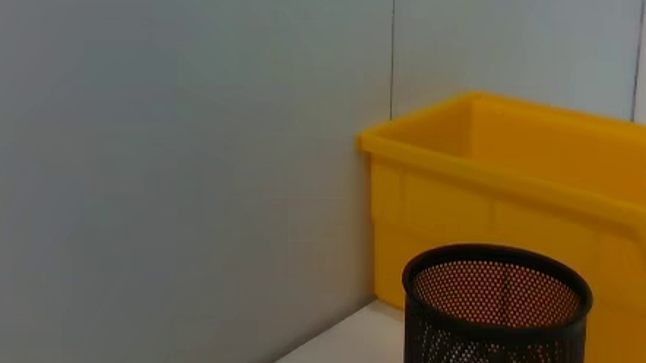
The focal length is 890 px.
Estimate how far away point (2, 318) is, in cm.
39.7
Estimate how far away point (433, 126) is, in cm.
61.2
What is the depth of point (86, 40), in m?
0.40
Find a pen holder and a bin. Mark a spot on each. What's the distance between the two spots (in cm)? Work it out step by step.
Pen holder: pixel (499, 331), depth ≈ 36.5 cm
Bin: pixel (504, 179), depth ≈ 49.6 cm
Offset in the image plane ≈ 5.9 cm
Depth offset = 49.6 − 36.5 = 13.1 cm
Straight-line distance = √(offset in the image plane² + depth offset²) = √(5.9² + 13.1²) = 14.4 cm
